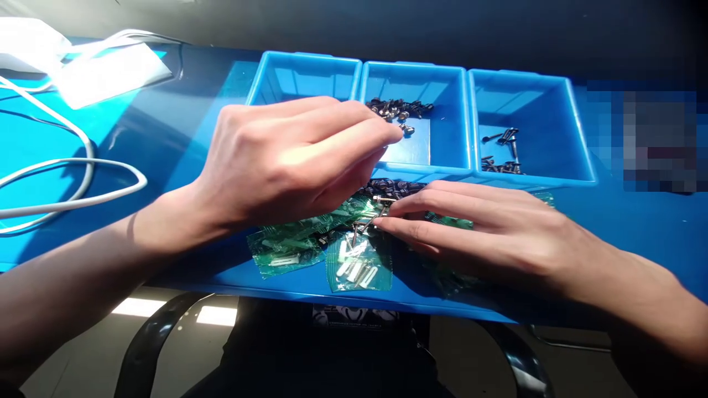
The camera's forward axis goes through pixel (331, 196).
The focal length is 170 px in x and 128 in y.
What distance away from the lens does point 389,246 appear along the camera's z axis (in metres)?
0.167

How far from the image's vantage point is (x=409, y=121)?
0.206 m

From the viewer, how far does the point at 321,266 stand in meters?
0.161

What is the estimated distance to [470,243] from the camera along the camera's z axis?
9.3 centimetres

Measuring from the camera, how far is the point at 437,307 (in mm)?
156

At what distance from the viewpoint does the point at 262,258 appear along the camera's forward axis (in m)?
0.159

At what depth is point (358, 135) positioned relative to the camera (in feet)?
0.240

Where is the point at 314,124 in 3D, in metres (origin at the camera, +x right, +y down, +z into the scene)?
(-0.007, -0.040, 0.073)

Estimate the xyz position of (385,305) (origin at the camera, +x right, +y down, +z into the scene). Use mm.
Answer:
(49, 128, 155)

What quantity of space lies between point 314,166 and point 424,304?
0.628 feet

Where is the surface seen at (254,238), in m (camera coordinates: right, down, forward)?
(-0.069, 0.049, 0.157)

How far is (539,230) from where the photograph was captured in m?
0.084

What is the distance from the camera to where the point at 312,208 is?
0.353ft
